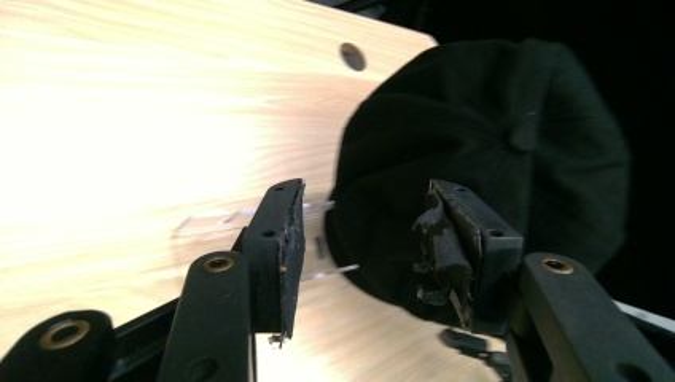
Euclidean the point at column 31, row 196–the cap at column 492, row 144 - 33 centimetres
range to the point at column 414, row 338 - 42 centimetres
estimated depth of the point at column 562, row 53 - 21 centimetres
